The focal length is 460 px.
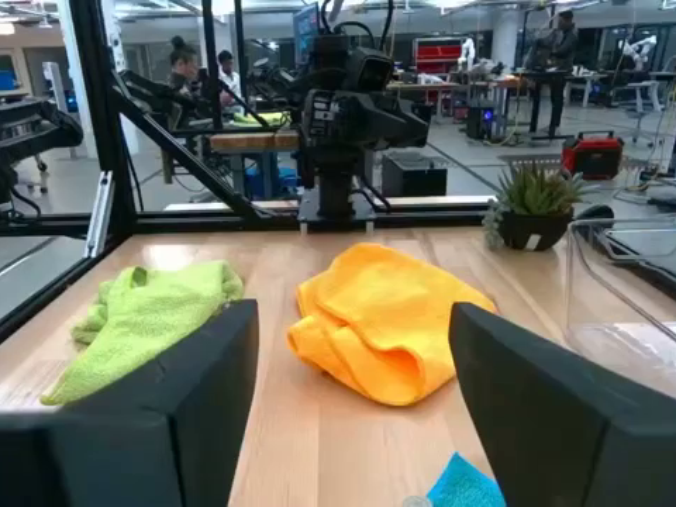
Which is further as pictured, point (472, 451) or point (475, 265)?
point (475, 265)

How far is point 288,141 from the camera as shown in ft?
6.148

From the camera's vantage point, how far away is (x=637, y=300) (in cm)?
51.8

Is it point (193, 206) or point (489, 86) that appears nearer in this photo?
point (193, 206)

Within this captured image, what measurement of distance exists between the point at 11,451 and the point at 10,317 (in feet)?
1.890

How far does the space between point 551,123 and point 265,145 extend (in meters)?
4.322

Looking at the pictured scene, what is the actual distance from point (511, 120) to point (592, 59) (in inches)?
40.27

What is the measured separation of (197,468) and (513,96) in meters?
5.691

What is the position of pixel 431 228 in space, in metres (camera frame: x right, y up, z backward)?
(0.154, 0.041, -0.768)

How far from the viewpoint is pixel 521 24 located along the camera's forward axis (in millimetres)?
4925

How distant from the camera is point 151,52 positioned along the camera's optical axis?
3894 millimetres

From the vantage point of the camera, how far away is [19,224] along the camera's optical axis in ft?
2.531

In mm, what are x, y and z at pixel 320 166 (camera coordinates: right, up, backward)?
(-29, 138, -730)

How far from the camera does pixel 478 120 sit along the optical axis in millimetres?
5124

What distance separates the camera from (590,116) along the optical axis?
509.9 cm

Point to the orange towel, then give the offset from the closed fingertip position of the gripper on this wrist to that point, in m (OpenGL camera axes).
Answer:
(386, 335), offset (0.040, -0.058, -0.319)

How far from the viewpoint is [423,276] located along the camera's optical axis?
510mm

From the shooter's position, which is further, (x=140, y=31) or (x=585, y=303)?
(x=140, y=31)
